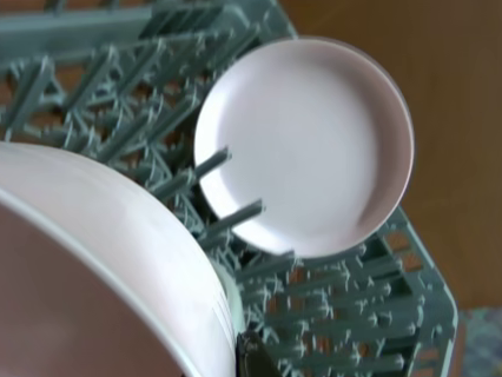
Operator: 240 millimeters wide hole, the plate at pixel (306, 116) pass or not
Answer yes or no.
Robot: yes
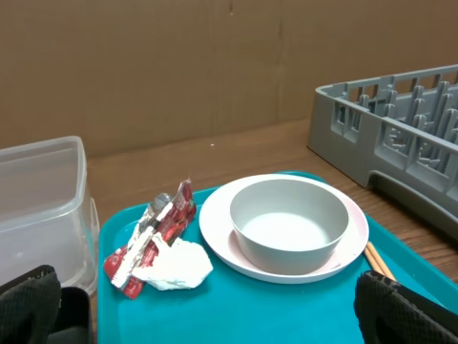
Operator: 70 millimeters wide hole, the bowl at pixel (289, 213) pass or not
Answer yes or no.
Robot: no
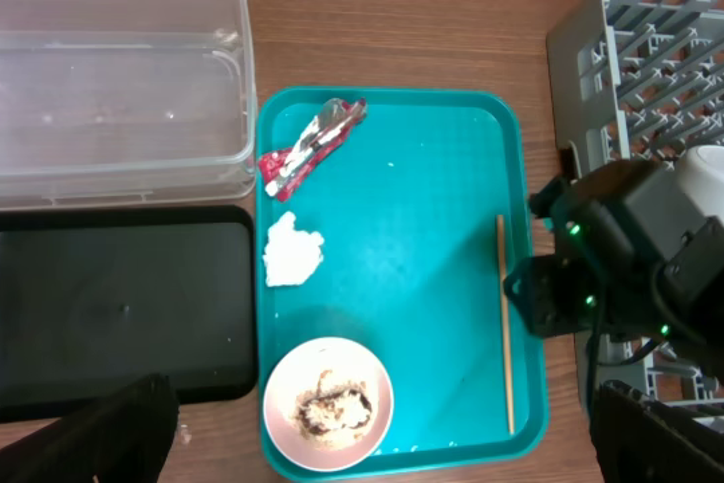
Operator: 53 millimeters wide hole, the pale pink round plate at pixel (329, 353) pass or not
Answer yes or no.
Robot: no
